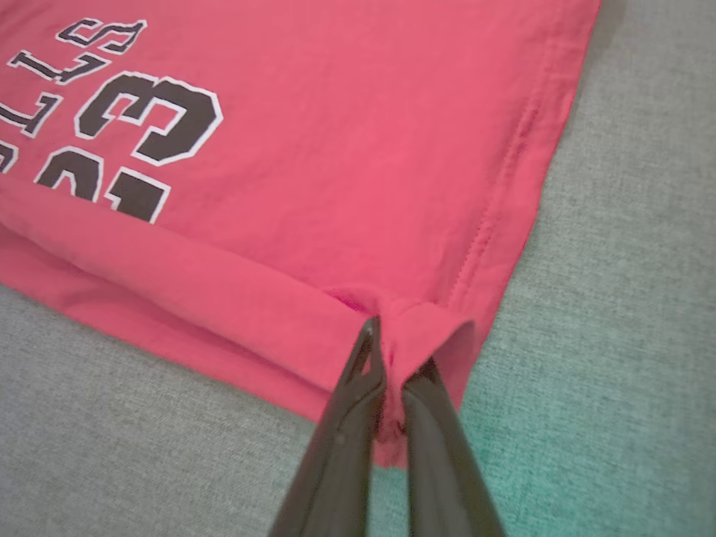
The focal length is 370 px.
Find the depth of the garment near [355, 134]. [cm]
The depth is 15.6 cm.
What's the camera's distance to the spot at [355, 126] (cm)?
Estimated at 15.8 cm.
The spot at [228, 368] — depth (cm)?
Close to 13.2 cm.
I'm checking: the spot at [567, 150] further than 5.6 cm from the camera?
Yes
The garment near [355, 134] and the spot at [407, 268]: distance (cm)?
Best guess: 6.5 cm.
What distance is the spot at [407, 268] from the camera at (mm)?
I'd estimate 127 mm.
